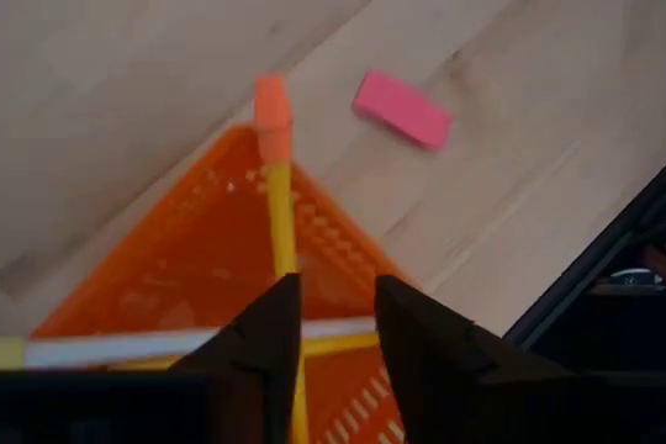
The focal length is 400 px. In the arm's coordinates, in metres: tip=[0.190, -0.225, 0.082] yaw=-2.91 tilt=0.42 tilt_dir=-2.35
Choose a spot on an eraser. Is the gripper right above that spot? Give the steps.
Eraser: pixel (391, 100)
Going straight down, the gripper lands at: (262, 241)
Gap right in the image: about 0.072 m
Gap up in the image: about 0.070 m
Image right, in the arm's axes = (cos(yaw), sin(yaw)) = (cos(-2.91), sin(-2.91)) = (-0.973, -0.230)
Image up, in the arm's axes = (-sin(yaw), cos(yaw)) = (0.230, -0.973)
Move = gap right * image right + gap up * image up = 0.072 * (-0.973, -0.230) + 0.070 * (0.230, -0.973) = (-0.054, -0.085) m
Target = tip + move = (0.190, -0.225) + (-0.054, -0.085) = (0.136, -0.310) m
Distance to move = sqrt((-0.054)^2 + (-0.085)^2) = 0.101 m
Lined up (within 0.02 m)? 0.101 >= 0.02, so no
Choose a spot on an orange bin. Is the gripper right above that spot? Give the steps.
Orange bin: pixel (185, 271)
Going straight down, the gripper lands at: (262, 241)
Gap right in the image: about -0.036 m
Gap up in the image: about -0.013 m
Image right, in the arm's axes = (cos(yaw), sin(yaw)) = (cos(-2.91), sin(-2.91)) = (-0.973, -0.230)
Image up, in the arm's axes = (-sin(yaw), cos(yaw)) = (0.230, -0.973)
Move = gap right * image right + gap up * image up = -0.036 * (-0.973, -0.230) + (-0.013) * (0.230, -0.973) = (0.032, 0.021) m
Target = tip + move = (0.190, -0.225) + (0.032, 0.021) = (0.222, -0.204) m
Distance to move = sqrt(0.032^2 + 0.021^2) = 0.038 m
Lined up (within 0.02 m)? 0.038 >= 0.02, so no
